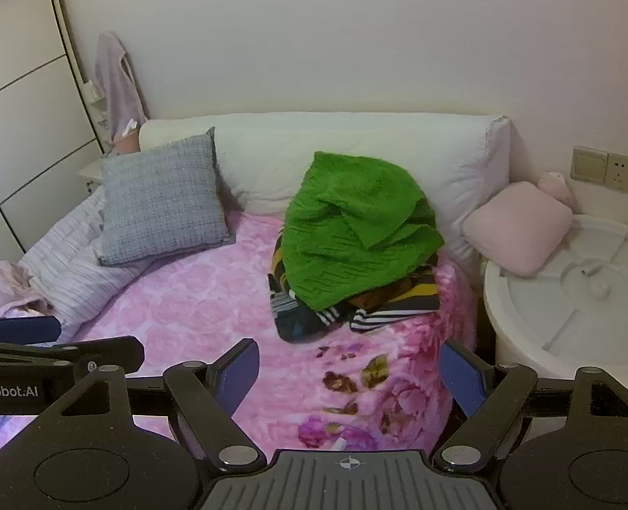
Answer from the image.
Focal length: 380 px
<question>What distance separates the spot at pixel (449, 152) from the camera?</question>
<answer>around 0.746 metres</answer>
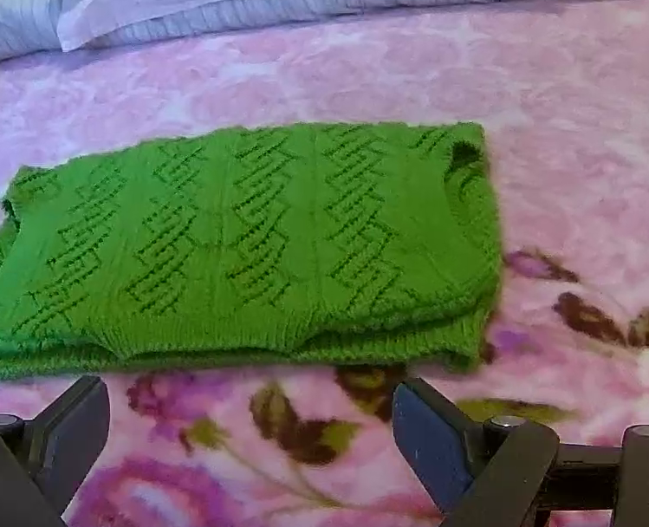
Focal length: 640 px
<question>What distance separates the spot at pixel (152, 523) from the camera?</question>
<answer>around 0.276 metres</answer>
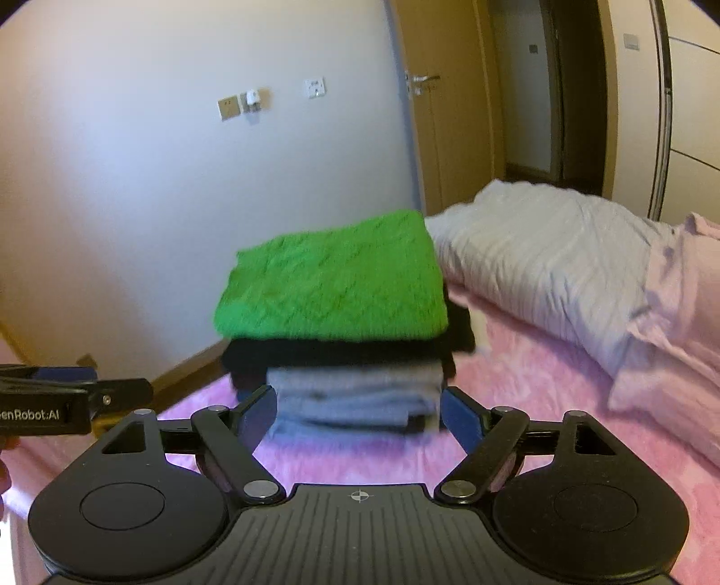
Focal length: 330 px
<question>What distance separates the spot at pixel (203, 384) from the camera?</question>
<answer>around 1.347 metres</answer>
